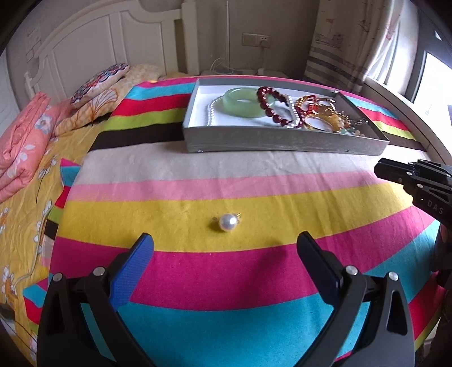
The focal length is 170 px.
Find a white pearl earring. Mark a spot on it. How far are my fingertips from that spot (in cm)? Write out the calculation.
Where the fingertips would meet: at (224, 231), depth ≈ 13.1 cm
White pearl earring: at (227, 222), depth ≈ 12.4 cm
Forward = object depth - fingertip depth = 12.4 - 13.1 = -0.7 cm
Right of the fingertips ≈ 0.2 cm
Down from the fingertips ≈ -0.8 cm
Total distance = √(forward² + right² + down²) = √((-0.7)² + 0.2² + (-0.8)²) = 1.1 cm
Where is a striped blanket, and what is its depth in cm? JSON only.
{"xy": [198, 174], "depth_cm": 16.5}
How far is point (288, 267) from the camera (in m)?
0.11
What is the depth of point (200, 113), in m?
0.23
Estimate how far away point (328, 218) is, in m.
0.13
